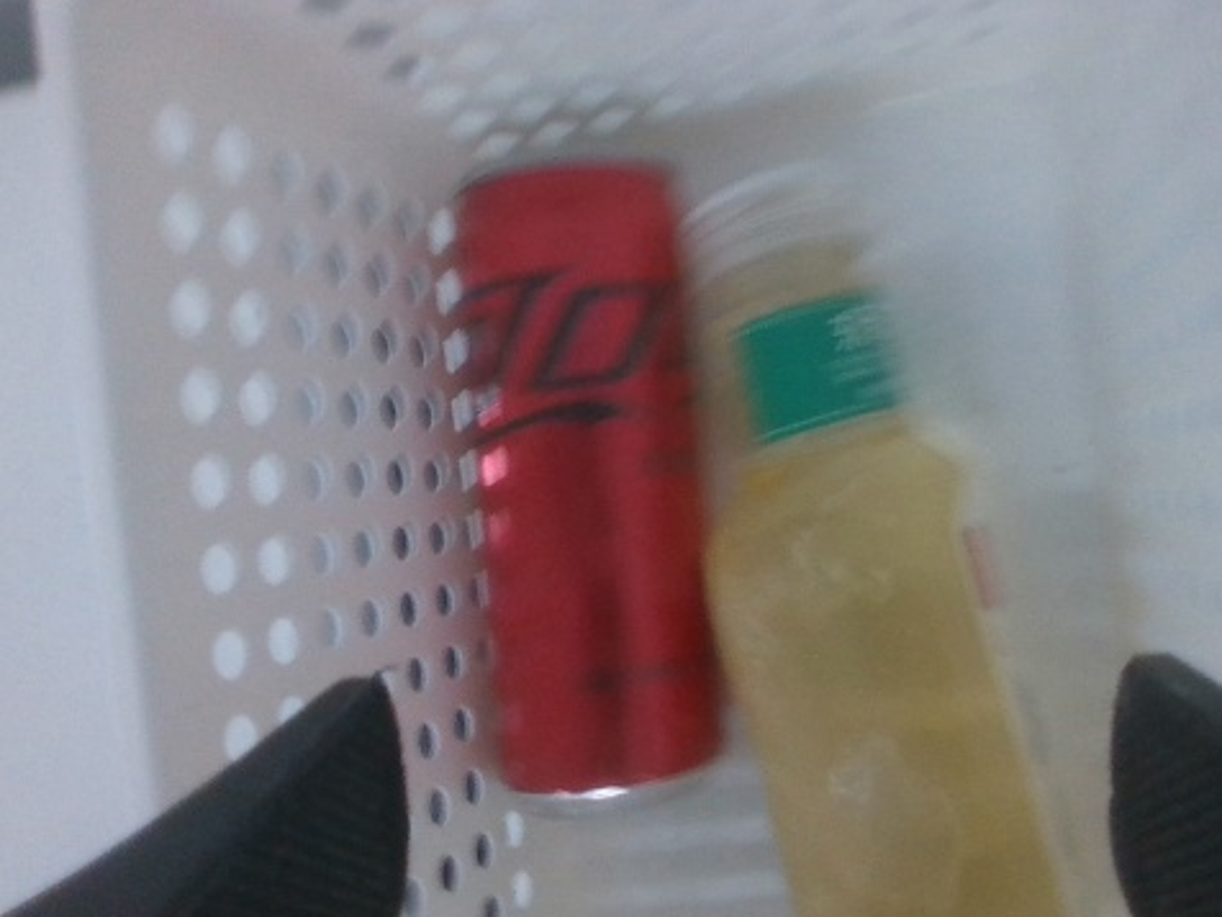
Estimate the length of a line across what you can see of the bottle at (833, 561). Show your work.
Physical size ≈ 5.3 cm
Opposite edges: (708, 590), (959, 533)
Apparent size = sqrt((959 - 708)^2 + (590 - 533)^2) = 257 px
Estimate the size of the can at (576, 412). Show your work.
Physical size ≈ 14.5 cm
Opposite edges: (552, 164), (615, 801)
Apparent size = sqrt((615 - 552)^2 + (801 - 164)^2) = 640 px
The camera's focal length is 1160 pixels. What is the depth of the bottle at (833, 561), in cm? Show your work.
Distance from the camera = focal length * physical size / apparent size = 1160 * 5.3 / 257 = 23.9 cm
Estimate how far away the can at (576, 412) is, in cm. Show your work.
Distance from the camera = focal length * physical size / apparent size = 1160 * 14.5 / 640 = 26.3 cm
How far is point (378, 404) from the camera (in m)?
0.264
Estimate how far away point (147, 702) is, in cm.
18.7
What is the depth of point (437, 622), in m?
0.281
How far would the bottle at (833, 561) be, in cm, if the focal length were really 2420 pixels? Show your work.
Distance from the camera = focal length * physical size / apparent size = 2420 * 5.3 / 257 = 49.9 cm
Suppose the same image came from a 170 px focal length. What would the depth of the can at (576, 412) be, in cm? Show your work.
Distance from the camera = focal length * physical size / apparent size = 170 * 14.5 / 640 = 3.9 cm
